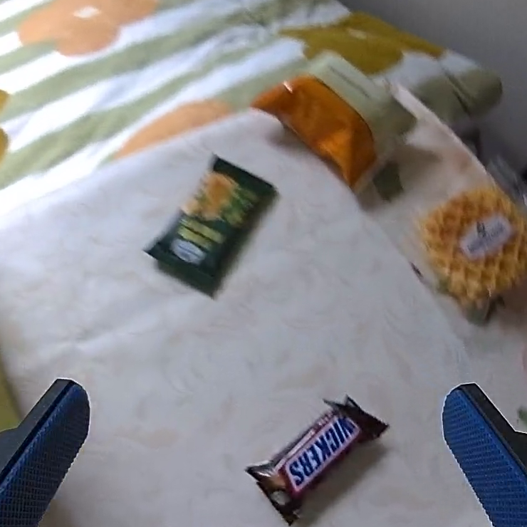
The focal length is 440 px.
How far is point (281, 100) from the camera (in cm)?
33.7
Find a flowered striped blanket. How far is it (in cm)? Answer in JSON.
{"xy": [97, 18], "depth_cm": 73.6}
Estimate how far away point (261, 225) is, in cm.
31.8
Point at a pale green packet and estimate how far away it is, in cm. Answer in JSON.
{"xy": [361, 97], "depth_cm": 32.4}
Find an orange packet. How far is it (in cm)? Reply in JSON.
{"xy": [322, 125], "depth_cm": 32.6}
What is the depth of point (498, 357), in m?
0.281
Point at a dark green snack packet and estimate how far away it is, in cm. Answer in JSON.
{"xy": [213, 225], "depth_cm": 31.4}
